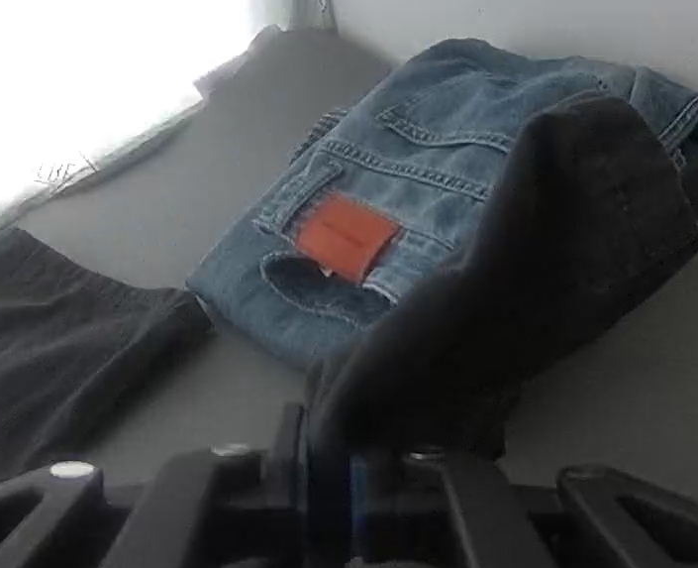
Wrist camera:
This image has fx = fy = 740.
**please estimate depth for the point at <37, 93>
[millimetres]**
The depth is 642 mm.

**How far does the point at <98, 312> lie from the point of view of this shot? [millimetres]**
Depth: 522 mm.

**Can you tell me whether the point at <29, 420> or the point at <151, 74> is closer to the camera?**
That's the point at <29, 420>.

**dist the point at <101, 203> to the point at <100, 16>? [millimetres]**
I'd say 186 mm.

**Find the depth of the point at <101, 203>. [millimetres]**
663 mm, roughly.

